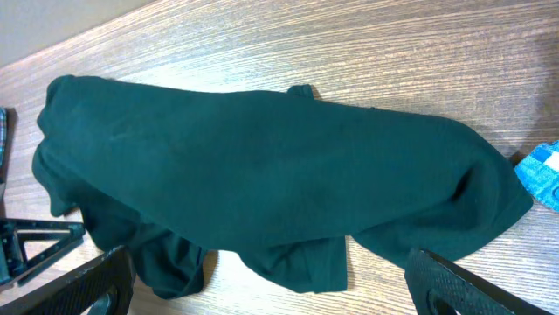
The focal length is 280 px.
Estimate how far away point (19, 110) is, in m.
0.540
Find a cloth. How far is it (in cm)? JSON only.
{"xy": [284, 198], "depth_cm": 25.5}
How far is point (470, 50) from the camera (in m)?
0.219
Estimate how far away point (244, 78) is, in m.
0.312
